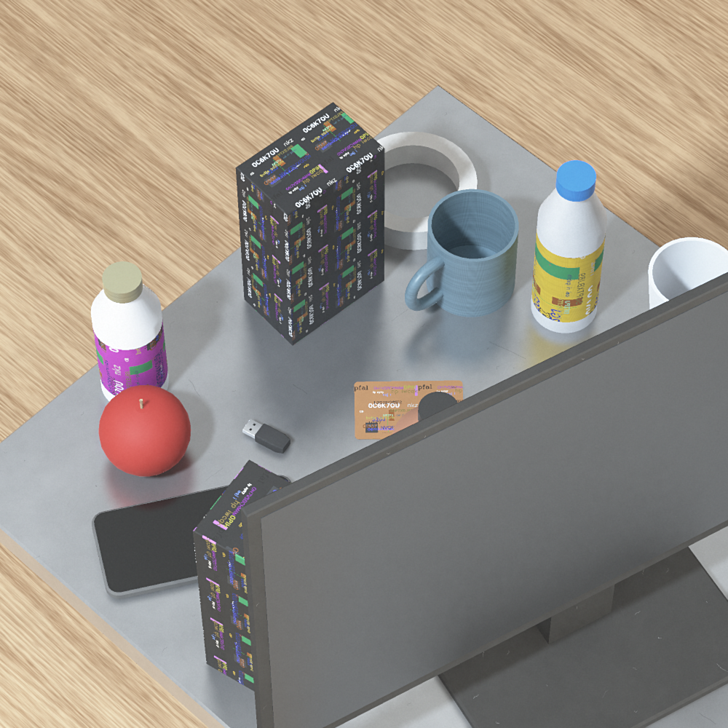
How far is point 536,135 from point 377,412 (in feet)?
3.735

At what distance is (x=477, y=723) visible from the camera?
2.074 m

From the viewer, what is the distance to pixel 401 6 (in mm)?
3430

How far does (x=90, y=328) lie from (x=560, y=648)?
117.6 cm

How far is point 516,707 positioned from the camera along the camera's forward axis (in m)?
2.081

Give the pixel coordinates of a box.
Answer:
[311,222]

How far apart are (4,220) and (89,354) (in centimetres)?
21.5

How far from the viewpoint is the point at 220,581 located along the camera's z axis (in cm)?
198.9

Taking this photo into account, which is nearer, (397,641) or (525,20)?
(397,641)

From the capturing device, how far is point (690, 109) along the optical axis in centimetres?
333.9

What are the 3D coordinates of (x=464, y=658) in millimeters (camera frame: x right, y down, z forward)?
(72, 210, 2028)

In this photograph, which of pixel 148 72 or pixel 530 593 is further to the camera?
pixel 148 72

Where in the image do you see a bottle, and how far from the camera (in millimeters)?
[568, 251], 2190 millimeters

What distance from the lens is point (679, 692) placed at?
6.850 ft

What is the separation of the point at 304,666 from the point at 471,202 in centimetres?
51.7

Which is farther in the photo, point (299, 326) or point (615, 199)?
point (615, 199)

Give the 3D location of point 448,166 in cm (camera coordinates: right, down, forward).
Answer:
(7.0, -16.4, 236.1)

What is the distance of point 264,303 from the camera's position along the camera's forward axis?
2.270 meters

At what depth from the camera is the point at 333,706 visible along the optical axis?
1.973 meters
